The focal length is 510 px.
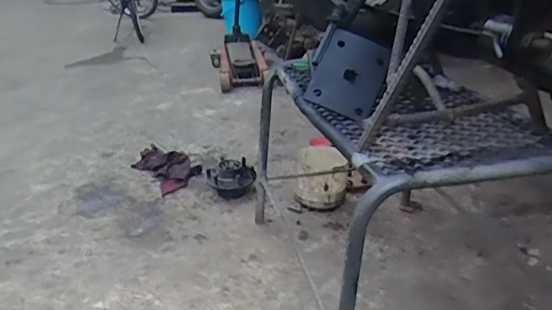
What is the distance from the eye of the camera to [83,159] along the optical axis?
1.77 metres

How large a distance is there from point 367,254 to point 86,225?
0.76 m

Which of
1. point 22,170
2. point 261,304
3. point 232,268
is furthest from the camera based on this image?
point 22,170

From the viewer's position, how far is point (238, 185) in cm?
146.4

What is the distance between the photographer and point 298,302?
113.1cm

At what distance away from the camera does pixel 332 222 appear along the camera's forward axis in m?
1.40

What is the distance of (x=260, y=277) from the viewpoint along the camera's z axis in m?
1.21

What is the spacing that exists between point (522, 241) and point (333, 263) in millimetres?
513

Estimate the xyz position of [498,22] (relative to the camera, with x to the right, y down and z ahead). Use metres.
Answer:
(0.287, -0.171, 0.657)

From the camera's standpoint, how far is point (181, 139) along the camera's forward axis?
187.9cm

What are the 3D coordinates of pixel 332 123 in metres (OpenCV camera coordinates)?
(0.105, -0.060, 0.958)

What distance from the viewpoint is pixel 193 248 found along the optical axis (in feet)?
4.31

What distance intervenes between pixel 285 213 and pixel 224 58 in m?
1.27

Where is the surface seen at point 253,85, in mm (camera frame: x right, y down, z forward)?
(-104, -320, 2331)

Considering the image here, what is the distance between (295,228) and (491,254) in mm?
491

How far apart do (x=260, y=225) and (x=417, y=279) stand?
16.86 inches

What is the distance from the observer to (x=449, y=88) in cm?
109.5

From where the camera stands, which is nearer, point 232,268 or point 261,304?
point 261,304

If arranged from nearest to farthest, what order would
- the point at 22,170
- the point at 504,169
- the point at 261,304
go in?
the point at 504,169 < the point at 261,304 < the point at 22,170

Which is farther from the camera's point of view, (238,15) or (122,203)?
(238,15)

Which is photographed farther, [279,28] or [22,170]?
[279,28]

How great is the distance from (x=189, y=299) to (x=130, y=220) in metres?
0.38

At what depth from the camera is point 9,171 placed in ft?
5.47
